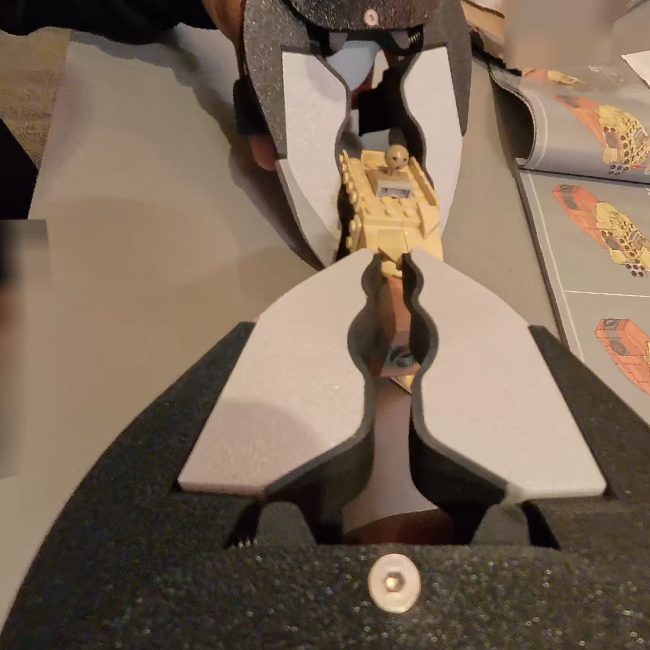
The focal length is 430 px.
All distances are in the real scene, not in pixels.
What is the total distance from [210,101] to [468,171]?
162 millimetres

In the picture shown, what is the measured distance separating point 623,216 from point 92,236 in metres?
0.297

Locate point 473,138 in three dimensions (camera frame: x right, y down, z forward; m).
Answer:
(0.101, -0.127, 0.269)

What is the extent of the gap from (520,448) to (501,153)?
254 mm

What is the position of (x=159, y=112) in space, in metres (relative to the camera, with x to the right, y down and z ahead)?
(-0.092, -0.122, 0.253)

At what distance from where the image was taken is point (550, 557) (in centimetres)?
5.2

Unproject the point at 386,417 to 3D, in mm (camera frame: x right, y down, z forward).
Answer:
(28, 38, 186)

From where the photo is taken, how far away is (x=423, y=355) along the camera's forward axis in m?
0.101

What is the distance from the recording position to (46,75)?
1431 millimetres

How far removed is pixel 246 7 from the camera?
155mm

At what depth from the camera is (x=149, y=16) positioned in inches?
9.15

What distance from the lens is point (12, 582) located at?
159mm

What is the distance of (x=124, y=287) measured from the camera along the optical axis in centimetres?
20.4

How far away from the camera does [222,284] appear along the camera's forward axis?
20.8 cm

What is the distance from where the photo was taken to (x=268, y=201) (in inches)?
9.12
